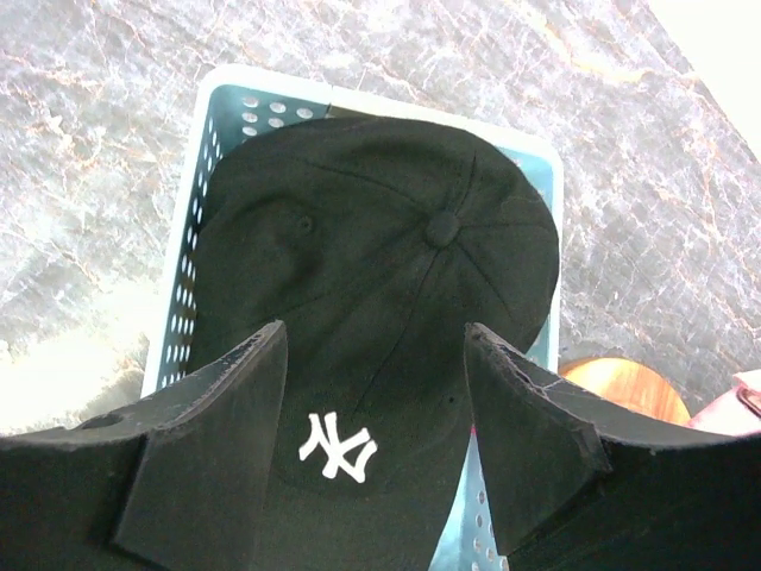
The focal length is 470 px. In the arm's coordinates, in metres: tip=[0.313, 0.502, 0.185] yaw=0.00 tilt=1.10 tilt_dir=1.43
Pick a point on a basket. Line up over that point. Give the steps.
Basket: pixel (244, 101)
Spot straight below the gripper: (345, 347)
Gap right in the image ≈ -0.047 m
Gap up in the image ≈ 0.133 m
Image right, in the arm's axes = (cos(yaw), sin(yaw)) = (cos(0.00), sin(0.00)) = (1.000, 0.000)
Image up, in the arm's axes = (-sin(yaw), cos(yaw)) = (0.000, 1.000)
Move = gap right * image right + gap up * image up = -0.047 * (1.000, 0.000) + 0.133 * (0.000, 1.000) = (-0.047, 0.133) m
New position = tip + move = (0.313, 0.502) + (-0.047, 0.133) = (0.266, 0.635) m
Distance to move = sqrt((-0.047)^2 + 0.133^2) = 0.141 m
Lined up before the move (within 0.02 m)? 0.141 >= 0.02, so no
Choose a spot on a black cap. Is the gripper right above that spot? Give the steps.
Black cap: pixel (373, 232)
Spot straight below the gripper: (345, 347)
Gap right in the image ≈ 0.011 m
Gap up in the image ≈ 0.050 m
Image right, in the arm's axes = (cos(yaw), sin(yaw)) = (cos(0.00), sin(0.00)) = (1.000, 0.000)
Image up, in the arm's axes = (-sin(yaw), cos(yaw)) = (0.000, 1.000)
Move = gap right * image right + gap up * image up = 0.011 * (1.000, 0.000) + 0.050 * (0.000, 1.000) = (0.011, 0.050) m
New position = tip + move = (0.313, 0.502) + (0.011, 0.050) = (0.324, 0.552) m
Distance to move = sqrt(0.011^2 + 0.050^2) = 0.051 m
Lined up (within 0.02 m)? 0.051 >= 0.02, so no
